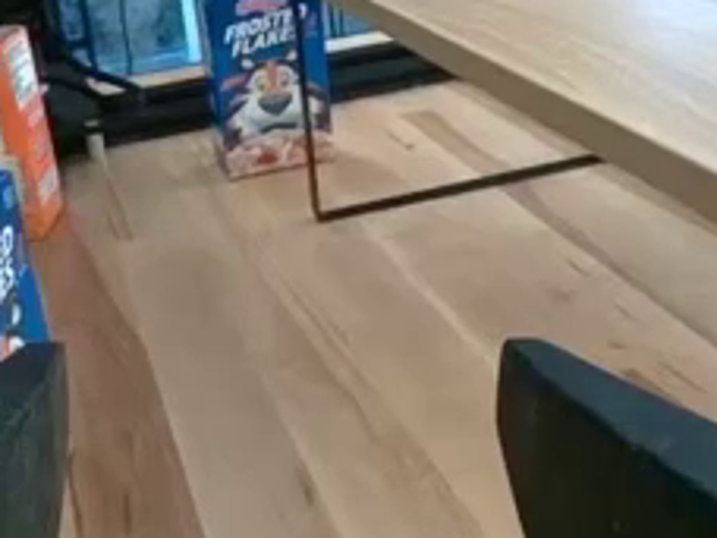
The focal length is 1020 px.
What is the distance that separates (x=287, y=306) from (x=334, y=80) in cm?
32.9

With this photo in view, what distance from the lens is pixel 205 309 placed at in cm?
50.5

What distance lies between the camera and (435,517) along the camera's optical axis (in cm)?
36.2

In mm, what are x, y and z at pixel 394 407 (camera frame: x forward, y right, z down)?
(423, 13, 55)

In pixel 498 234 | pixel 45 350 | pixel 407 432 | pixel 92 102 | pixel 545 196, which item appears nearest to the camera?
pixel 45 350

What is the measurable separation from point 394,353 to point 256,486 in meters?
0.10

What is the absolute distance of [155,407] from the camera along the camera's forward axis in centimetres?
43.1

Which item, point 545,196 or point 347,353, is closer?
point 347,353

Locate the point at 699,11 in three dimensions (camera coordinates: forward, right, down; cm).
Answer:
(35.8, 11.2, -8.7)

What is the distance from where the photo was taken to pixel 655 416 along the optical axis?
0.295ft

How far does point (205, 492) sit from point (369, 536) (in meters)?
0.06

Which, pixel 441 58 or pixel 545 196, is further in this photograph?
pixel 545 196

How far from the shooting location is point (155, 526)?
363 millimetres

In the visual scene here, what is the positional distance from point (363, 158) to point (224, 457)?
316 millimetres

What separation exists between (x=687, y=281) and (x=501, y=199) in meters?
0.13

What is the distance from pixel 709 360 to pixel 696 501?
385 mm

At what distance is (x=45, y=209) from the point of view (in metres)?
0.60

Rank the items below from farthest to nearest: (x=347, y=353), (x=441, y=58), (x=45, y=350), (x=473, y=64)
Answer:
(x=347, y=353) → (x=441, y=58) → (x=473, y=64) → (x=45, y=350)

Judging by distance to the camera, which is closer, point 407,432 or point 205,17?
point 407,432

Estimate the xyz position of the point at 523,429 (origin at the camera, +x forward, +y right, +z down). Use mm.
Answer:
(103, 15, 15)

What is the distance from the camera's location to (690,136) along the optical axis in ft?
0.84

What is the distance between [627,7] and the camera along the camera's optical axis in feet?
1.22

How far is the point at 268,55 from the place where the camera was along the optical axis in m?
0.64
